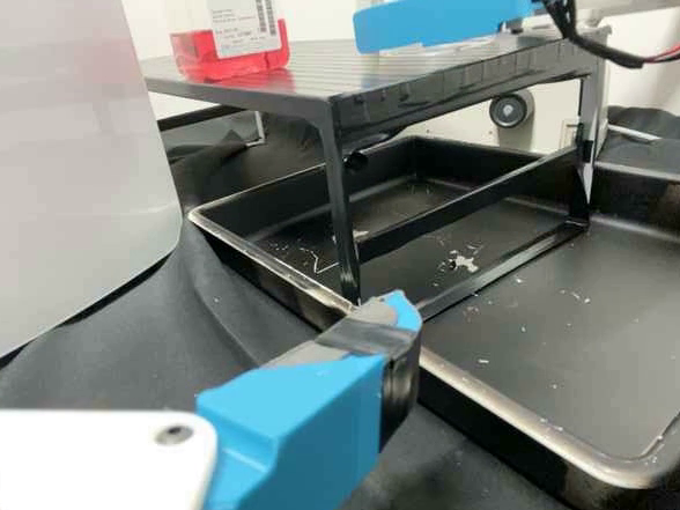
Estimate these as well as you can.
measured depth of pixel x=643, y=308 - 13.2 inches
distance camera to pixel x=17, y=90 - 13.1 inches
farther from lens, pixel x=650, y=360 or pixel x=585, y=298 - pixel x=585, y=298
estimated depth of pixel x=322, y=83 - 11.7 inches
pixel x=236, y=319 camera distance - 13.4 inches
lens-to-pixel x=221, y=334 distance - 13.3 inches
